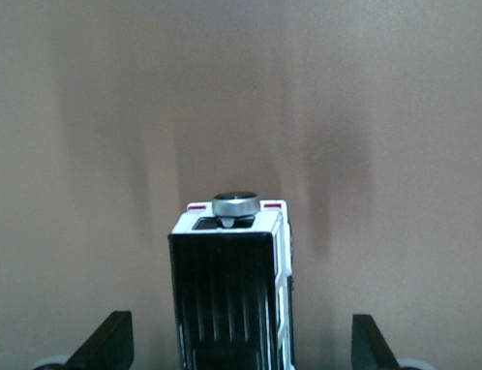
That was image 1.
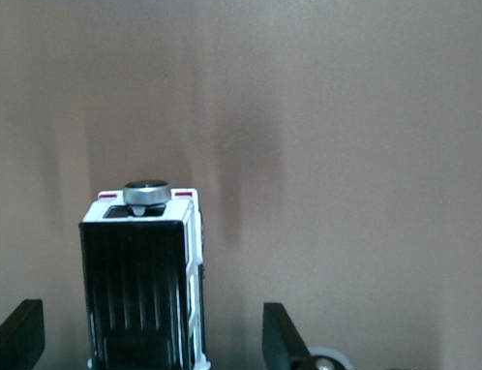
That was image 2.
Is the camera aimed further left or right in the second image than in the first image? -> right
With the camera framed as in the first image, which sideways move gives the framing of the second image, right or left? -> right
